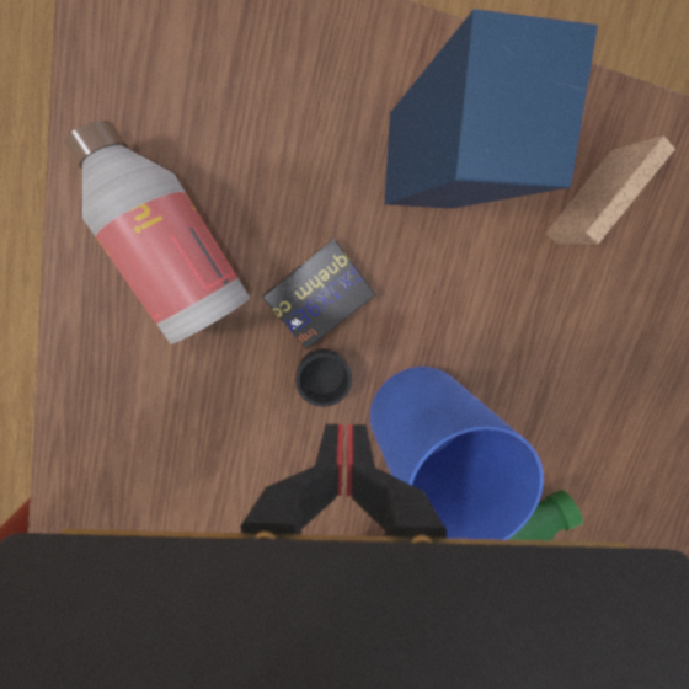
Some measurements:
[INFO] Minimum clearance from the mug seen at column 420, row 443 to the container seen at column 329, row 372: 0.03m
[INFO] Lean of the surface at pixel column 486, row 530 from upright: 0°
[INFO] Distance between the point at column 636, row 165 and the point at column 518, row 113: 0.16m
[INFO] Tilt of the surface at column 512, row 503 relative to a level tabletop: 90°
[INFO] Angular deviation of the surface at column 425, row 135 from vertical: 0°
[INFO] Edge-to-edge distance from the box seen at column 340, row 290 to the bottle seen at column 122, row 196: 0.01m
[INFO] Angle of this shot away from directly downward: 16°
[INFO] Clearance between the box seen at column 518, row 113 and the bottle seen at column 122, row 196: 0.11m
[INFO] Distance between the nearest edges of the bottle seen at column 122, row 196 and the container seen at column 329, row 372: 0.06m
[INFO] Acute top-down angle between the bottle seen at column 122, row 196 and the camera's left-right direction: 62°
